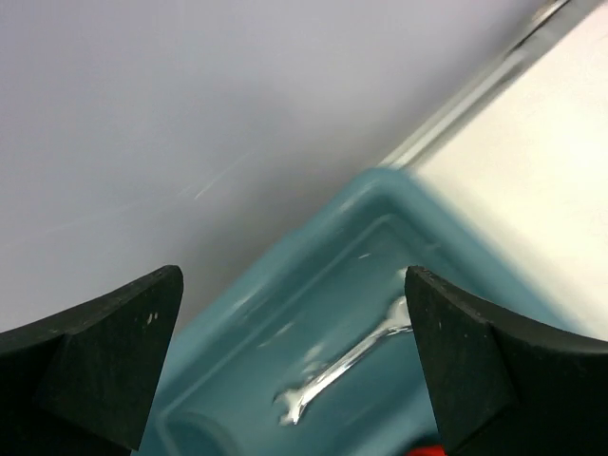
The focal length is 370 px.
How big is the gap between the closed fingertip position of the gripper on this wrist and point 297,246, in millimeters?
106

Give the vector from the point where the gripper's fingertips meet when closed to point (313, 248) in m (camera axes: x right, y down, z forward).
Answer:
(0.010, -0.006, 0.108)

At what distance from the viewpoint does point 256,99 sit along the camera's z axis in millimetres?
210

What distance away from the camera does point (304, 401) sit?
31.1cm

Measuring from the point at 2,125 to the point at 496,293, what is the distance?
257 mm

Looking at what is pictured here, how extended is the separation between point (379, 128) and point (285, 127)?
0.11 metres

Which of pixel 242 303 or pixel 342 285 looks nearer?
pixel 242 303

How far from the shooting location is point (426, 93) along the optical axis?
331 millimetres

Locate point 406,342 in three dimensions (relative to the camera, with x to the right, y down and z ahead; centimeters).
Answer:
(8.0, 8.8, 29.9)

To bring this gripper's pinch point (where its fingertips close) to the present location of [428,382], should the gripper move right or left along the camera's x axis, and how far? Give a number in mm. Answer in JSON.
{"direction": "right", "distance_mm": 46}

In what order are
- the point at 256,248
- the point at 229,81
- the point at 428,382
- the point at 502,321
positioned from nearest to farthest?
1. the point at 502,321
2. the point at 428,382
3. the point at 229,81
4. the point at 256,248

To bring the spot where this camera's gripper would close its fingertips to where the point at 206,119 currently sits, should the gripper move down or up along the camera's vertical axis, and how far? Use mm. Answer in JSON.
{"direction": "up", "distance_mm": 77}

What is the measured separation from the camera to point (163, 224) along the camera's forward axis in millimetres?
240

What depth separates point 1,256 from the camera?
180 millimetres

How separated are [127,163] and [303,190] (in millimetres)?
161

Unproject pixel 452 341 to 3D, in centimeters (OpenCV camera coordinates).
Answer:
(4.0, 3.0, 10.2)

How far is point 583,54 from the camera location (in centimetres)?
32.7

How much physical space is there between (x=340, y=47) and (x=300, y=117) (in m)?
0.05

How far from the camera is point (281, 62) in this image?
7.92 inches

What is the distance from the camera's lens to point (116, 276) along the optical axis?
0.25 meters

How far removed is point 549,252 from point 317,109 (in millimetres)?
219

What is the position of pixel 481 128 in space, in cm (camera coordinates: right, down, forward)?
(16.0, -9.6, 33.9)

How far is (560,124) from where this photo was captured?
31.9cm

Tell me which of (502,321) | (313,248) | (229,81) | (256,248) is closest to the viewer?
(502,321)

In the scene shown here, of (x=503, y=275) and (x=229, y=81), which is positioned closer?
(x=229, y=81)

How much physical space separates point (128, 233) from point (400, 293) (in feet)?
0.70

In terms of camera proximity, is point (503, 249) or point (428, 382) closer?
point (428, 382)
